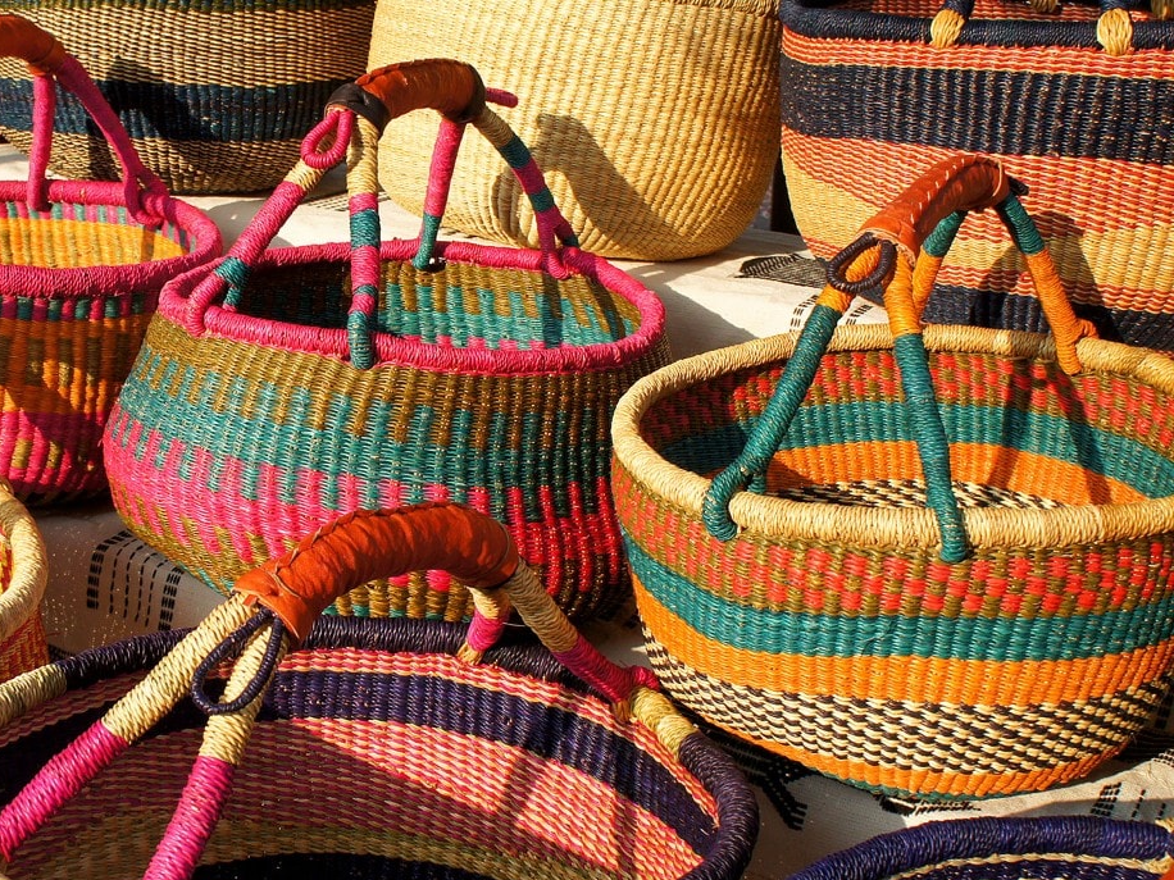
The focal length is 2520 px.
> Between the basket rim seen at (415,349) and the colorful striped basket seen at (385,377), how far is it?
0.03 m
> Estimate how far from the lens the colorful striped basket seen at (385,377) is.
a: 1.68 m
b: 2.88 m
a
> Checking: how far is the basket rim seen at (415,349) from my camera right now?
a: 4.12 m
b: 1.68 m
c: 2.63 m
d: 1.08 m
b
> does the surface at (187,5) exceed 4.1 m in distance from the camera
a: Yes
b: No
b
